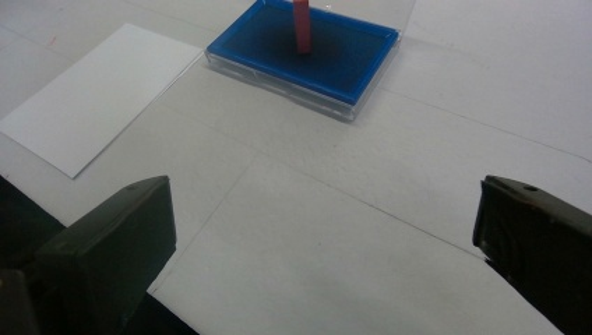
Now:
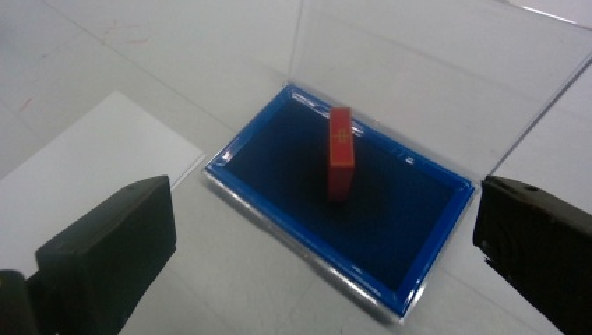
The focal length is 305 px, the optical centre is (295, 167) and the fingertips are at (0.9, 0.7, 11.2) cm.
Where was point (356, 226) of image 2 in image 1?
[319, 64]
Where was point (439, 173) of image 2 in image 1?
[372, 29]
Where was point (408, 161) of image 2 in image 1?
[351, 26]
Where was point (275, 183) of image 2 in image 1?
[260, 50]
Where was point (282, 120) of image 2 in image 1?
[260, 17]
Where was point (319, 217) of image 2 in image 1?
[293, 63]
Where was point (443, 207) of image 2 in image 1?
[376, 47]
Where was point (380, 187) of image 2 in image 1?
[333, 43]
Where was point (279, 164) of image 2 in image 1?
[261, 40]
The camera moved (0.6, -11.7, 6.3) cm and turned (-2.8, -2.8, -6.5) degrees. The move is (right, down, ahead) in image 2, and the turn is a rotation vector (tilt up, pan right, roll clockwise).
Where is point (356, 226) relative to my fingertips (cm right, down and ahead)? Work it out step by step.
In image 1: (319, 64)
Lens distortion: small
Without the rotation = (319, 64) rotated by (2.8, 2.8, 6.5) degrees = (347, 51)
Parallax in y = 51 − 226 = -175 px
Pixels from centre = 51 − 167 = -116 px
Depth = (focal length × move down − pixels from centre × move ahead) ÷ parallax = (305 × (-11.7) − (-116) × 6.3) ÷ (-175) = (-3568.5 − (-730.8)) ÷ (-175) = -2837.7 ÷ (-175) = 16.2 cm
Right of the camera = (x − centre x) × depth ÷ focal length = (356 − 295) × 16.2 ÷ 305 = 3.2 cm
Down from the camera = (y − centre y) × depth ÷ focal length = (226 − 167) × 16.2 ÷ 305 = 3.1 cm
From the fingertips = (right, down, depth) − fingertips = (3.2, 3.1, 16.2) − (0.9, 0.7, 11.2) = (2.3, 2.4, 5.0) cm
Is that point where the fingertips would close? no
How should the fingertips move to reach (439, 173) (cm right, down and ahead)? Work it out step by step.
In image 1: (372, 29)
Lens distortion: small
Without the rotation = (372, 29) rotated by (2.8, 2.8, 6.5) degrees = (407, 19)
Parallax in y = 19 − 173 = -154 px
Pixels from centre = 19 − 167 = -148 px
Depth = (focal length × move down − pixels from centre × move ahead) ÷ parallax = (305 × (-11.7) − (-148) × 6.3) ÷ (-154) = (-3568.5 − (-932.4)) ÷ (-154) = -2636.1 ÷ (-154) = 17.1 cm
Right of the camera = (x − centre x) × depth ÷ focal length = (439 − 295) × 17.1 ÷ 305 = 8.1 cm
Down from the camera = (y − centre y) × depth ÷ focal length = (173 − 167) × 17.1 ÷ 305 = 0.3 cm
From the fingertips = (right, down, depth) − fingertips = (8.1, 0.3, 17.1) − (0.9, 0.7, 11.2) = (7.2, -0.4, 5.9) cm
Is that point where the fingertips would close? no
